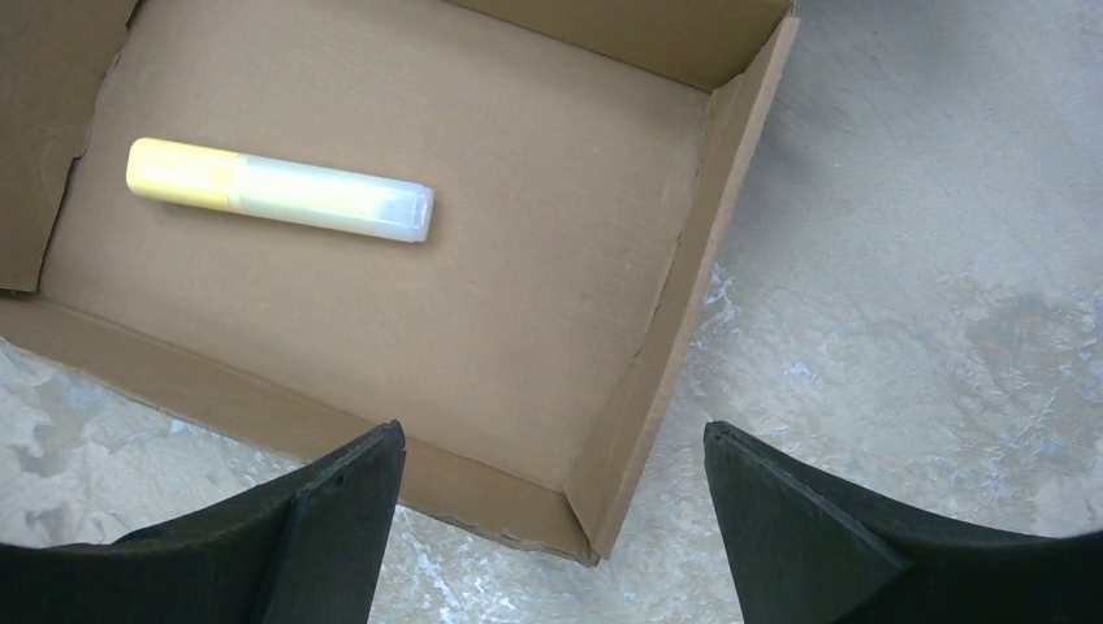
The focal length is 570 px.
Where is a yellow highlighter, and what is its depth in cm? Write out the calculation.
Position in the image: (185, 174)
Edge pixels: (127, 164), (431, 216)
Span in the image = √((431 − 127)² + (216 − 164)²) = 308 px
Actual span ≈ 11.8 cm
Distance = focal length × actual span ÷ span in the image = 570 × 11.8 ÷ 308 = 21.8 cm
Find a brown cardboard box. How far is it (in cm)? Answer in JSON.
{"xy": [496, 334], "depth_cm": 23.1}
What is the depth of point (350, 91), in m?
0.237
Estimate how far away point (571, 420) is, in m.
0.229
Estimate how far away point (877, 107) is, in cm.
23.9
